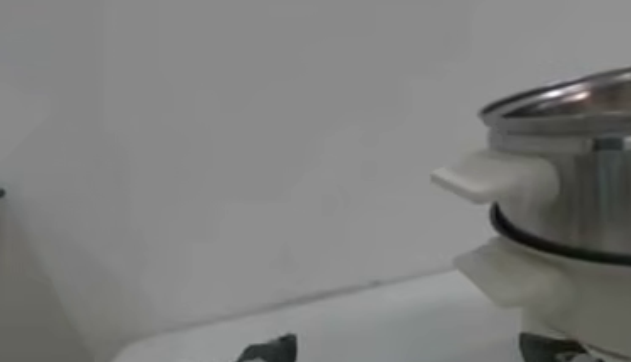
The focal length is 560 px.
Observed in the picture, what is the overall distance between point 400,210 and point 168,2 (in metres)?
0.36

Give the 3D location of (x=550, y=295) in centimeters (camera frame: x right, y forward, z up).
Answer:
(12.2, 27.4, -5.9)

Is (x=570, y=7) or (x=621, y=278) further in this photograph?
(x=570, y=7)

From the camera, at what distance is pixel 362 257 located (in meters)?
0.70

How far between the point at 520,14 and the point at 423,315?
36.6cm

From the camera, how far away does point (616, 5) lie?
0.63m

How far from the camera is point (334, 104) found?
66.6cm

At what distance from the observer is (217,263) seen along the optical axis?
27.80 inches

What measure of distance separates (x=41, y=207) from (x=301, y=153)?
12.41 inches

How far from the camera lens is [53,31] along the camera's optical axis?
2.161ft

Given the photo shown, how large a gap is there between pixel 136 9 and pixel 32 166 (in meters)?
0.22

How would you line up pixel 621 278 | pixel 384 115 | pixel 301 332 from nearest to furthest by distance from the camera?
pixel 621 278 < pixel 301 332 < pixel 384 115

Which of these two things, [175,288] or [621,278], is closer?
[621,278]

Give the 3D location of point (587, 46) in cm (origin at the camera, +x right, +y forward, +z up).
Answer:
(32.8, 64.3, 16.2)

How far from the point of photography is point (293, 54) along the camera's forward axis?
25.86 inches

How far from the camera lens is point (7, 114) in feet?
2.22

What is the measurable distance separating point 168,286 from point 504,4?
0.53m

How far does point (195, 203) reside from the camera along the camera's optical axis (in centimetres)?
69.3

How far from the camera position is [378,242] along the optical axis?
0.70 metres

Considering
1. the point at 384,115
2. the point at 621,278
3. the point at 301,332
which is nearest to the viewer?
the point at 621,278

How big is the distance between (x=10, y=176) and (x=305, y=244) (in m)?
0.35

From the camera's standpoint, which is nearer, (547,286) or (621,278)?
(621,278)

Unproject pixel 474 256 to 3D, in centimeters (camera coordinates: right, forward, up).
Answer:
(9.9, 33.6, -4.7)
